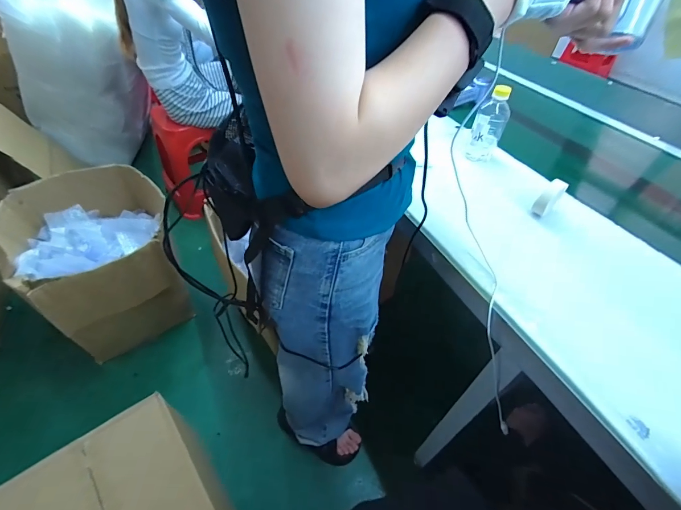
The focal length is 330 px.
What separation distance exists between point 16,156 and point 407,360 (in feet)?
5.43

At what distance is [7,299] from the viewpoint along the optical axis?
4.026ft

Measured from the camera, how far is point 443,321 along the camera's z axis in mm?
1097

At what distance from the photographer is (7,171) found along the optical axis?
127.3 cm

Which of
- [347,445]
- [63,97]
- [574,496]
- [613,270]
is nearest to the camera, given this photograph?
[613,270]

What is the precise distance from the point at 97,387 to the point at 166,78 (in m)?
1.13

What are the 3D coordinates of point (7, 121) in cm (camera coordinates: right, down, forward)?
(-136.8, -54.9, 134.5)

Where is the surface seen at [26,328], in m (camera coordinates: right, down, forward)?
(-1.103, 0.257, 1.149)

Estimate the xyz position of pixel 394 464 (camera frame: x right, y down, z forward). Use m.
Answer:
(0.177, 0.680, 1.063)

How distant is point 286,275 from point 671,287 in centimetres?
64.8

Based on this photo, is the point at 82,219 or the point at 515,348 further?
the point at 82,219

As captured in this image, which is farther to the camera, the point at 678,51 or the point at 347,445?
the point at 347,445

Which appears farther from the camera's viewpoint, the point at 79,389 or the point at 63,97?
the point at 63,97

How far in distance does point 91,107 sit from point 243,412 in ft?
5.22

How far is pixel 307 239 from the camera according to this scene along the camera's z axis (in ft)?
1.28

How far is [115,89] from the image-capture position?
1580 mm

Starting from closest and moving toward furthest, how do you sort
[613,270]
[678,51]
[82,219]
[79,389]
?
[678,51] → [613,270] → [79,389] → [82,219]

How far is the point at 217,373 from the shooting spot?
3.588 ft

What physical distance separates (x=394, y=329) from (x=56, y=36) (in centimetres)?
174.1

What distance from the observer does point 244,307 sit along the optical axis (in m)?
0.51

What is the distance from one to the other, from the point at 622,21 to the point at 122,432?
1.04 m

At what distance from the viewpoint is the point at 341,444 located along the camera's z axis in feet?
3.08

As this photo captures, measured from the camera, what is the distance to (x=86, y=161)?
173.9 cm
